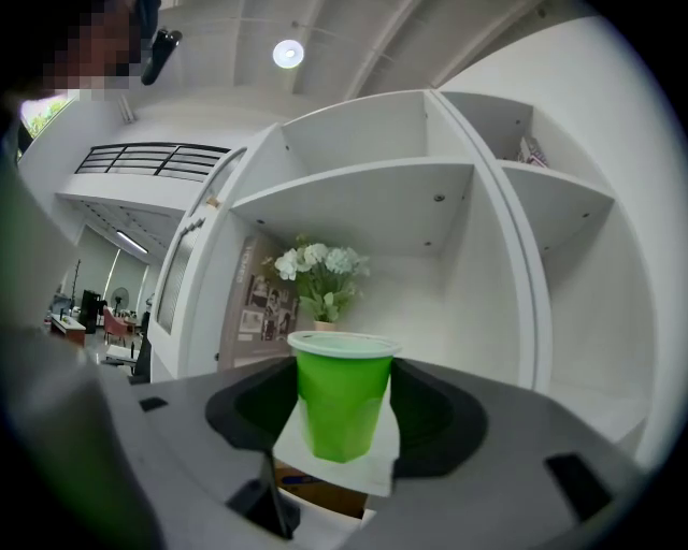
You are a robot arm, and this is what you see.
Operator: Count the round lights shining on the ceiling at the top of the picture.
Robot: There is one round light on the ceiling.
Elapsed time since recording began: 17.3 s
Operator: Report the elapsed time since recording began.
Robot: 17.3 seconds
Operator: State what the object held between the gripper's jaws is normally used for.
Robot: It is normally used for holding drinks.
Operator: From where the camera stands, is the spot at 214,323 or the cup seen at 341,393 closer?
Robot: the cup seen at 341,393
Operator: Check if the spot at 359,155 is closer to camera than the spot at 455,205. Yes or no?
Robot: no
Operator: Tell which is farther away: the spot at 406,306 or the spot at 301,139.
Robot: the spot at 301,139
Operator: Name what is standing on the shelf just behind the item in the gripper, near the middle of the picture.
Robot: It is a bunch of pale flowers with green leaves in a small pot.
